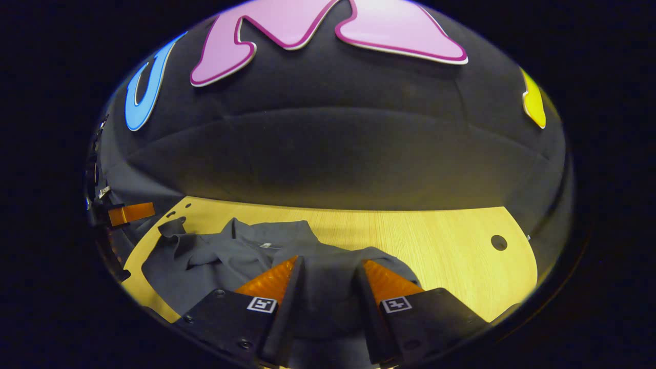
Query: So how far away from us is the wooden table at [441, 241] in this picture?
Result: Looks like 247 millimetres.
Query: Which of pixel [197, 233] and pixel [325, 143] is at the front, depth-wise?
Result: It's pixel [325, 143].
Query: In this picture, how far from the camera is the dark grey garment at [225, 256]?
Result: I'd say 238 millimetres.
